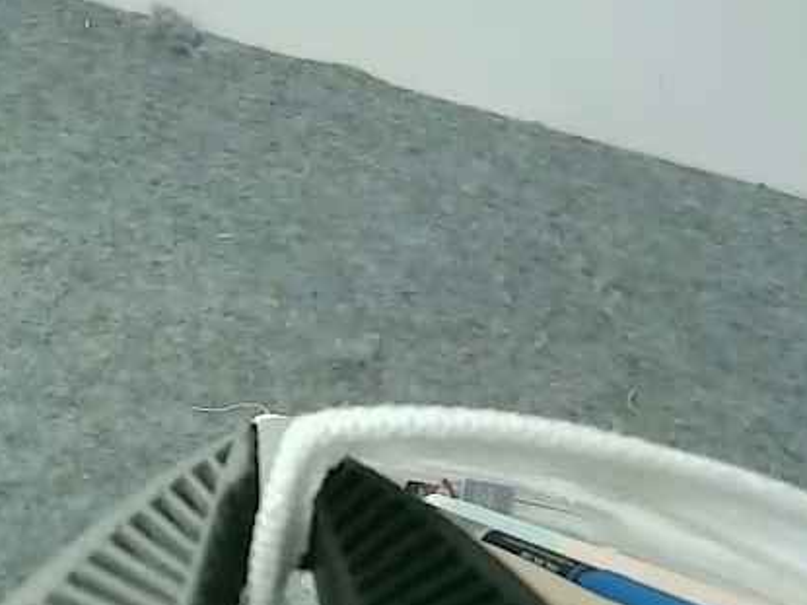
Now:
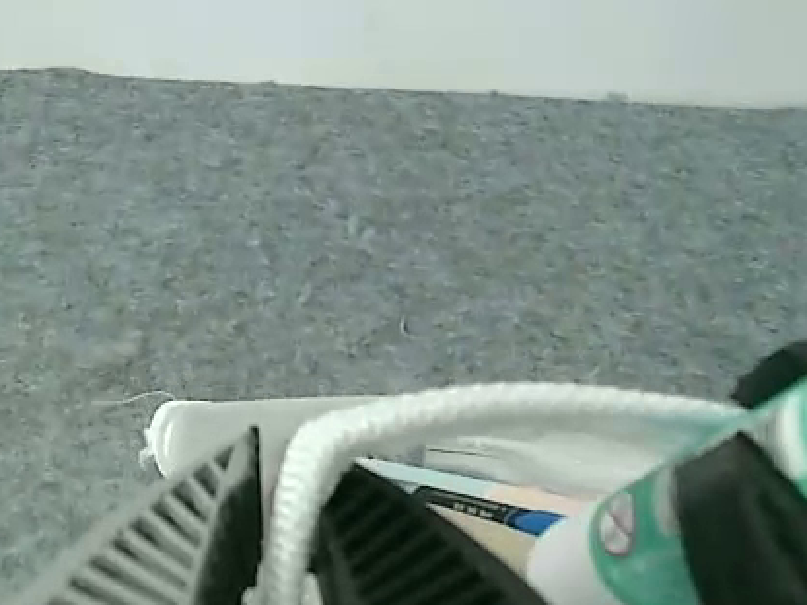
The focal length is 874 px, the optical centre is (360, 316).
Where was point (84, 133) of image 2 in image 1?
[356, 132]
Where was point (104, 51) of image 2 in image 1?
[389, 60]
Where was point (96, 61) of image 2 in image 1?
[379, 67]
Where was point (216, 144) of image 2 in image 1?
[476, 173]
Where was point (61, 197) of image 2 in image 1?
[324, 189]
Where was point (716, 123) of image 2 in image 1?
out of view
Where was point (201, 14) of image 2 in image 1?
[492, 45]
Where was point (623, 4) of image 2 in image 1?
out of view
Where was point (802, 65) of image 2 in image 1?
out of view
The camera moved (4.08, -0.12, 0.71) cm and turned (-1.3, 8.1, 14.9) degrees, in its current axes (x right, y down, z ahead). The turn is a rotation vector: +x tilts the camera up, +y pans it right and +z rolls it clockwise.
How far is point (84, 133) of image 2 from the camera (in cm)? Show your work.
Same point in image 1: (356, 132)
Lens distortion: small
Without the rotation = (356, 132) rotated by (1.3, -8.1, -14.9) degrees = (182, 132)
Shift in x = 182 − 84 = 98 px
Pixels from centre = 182 − 360 = -178 px
Depth = (focal length × move right − pixels from centre × move ahead) ÷ shift = (874 × 4.08 − (-178) × 0.71) ÷ 98 = (3565.92 − (-126.38)) ÷ 98 = 3692.3 ÷ 98 = 37.7 cm
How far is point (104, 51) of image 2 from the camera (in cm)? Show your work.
Same point in image 1: (389, 60)
Lens distortion: small
Without the rotation = (389, 60) rotated by (1.3, -8.1, -14.9) degrees = (195, 53)
Shift in x = 195 − 104 = 91 px
Pixels from centre = 195 − 360 = -165 px
Depth = (focal length × move right − pixels from centre × move ahead) ÷ shift = (874 × 4.08 − (-165) × 0.71) ÷ 91 = (3565.92 − (-117.15)) ÷ 91 = 3683.07 ÷ 91 = 40.5 cm
